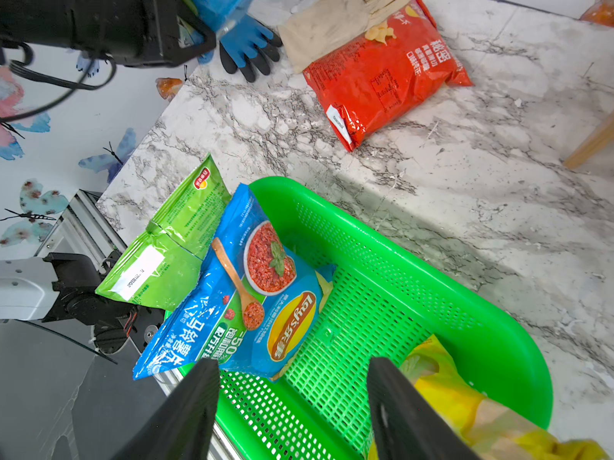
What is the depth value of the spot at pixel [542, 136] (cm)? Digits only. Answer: 37.5
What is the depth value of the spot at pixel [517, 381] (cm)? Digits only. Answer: 25.2
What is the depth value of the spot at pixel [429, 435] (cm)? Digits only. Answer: 6.3
